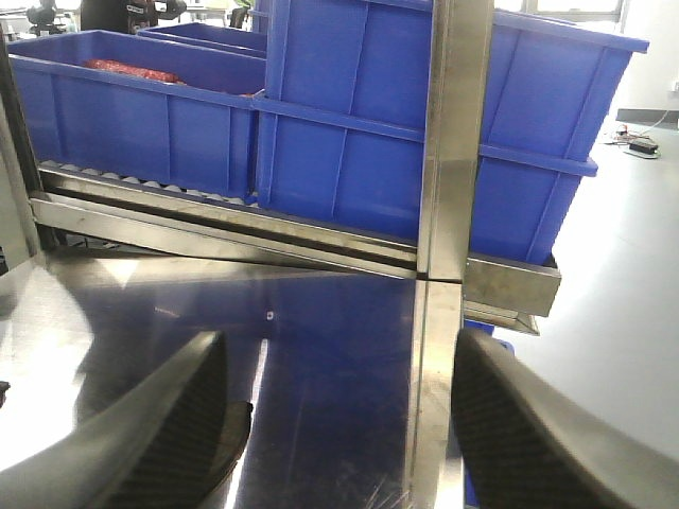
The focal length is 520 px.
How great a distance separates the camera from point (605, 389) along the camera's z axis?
145.7 centimetres

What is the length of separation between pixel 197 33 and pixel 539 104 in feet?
2.840

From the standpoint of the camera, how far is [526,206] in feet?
2.457

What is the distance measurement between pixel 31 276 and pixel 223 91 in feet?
1.906

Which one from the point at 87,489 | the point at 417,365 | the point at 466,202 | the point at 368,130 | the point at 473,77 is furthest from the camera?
the point at 368,130

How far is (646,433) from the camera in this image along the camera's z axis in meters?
1.342

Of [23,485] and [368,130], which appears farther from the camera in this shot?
[368,130]

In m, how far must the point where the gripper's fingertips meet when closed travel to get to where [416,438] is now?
0.373

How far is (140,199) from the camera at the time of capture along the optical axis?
0.806 metres

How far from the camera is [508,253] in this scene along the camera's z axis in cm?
78.5

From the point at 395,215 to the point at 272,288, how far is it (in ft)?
0.736

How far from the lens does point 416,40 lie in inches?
26.67

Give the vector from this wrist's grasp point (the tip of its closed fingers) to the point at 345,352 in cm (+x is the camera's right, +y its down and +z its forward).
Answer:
(0.7, 9.4, 44.7)

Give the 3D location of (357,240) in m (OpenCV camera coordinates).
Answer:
(0.027, 0.004, 0.767)

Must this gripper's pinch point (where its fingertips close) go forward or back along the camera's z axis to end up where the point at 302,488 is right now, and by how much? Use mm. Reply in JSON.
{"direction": "forward", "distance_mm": 290}

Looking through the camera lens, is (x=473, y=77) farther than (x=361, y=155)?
No

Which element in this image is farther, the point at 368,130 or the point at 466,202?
the point at 368,130

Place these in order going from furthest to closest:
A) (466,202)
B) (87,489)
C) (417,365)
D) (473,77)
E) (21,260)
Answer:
1. (21,260)
2. (466,202)
3. (473,77)
4. (417,365)
5. (87,489)

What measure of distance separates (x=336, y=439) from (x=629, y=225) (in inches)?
93.37

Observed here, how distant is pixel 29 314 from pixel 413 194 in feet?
1.704

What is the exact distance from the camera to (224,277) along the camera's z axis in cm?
71.4

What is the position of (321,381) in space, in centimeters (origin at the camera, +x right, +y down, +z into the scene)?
(-1.7, 14.3, 52.4)

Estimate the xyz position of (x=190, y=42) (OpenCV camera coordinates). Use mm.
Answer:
(-325, -428, 1160)

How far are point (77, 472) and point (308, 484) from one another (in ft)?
1.265

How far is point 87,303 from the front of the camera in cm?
65.0

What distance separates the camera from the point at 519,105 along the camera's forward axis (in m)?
0.687

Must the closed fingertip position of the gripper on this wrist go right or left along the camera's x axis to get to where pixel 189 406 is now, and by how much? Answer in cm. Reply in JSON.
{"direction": "left", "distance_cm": 2.6}
